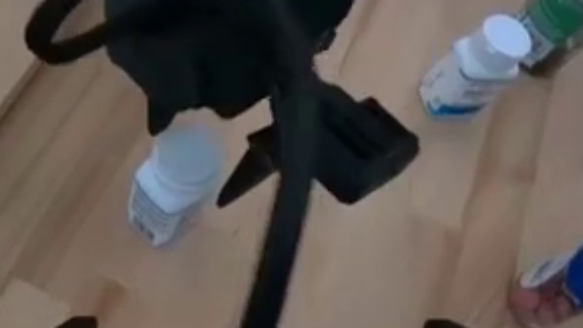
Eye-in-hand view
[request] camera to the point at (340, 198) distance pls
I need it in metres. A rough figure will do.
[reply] Roughly 0.28 metres.
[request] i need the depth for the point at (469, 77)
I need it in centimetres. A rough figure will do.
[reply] Roughly 52 centimetres.
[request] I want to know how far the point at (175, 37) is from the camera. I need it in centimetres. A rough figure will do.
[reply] Roughly 24 centimetres.
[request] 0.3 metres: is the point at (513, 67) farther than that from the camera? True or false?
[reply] True.
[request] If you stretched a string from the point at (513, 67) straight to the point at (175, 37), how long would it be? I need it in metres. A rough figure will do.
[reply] Roughly 0.34 metres.
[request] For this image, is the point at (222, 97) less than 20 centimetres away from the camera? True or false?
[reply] False.
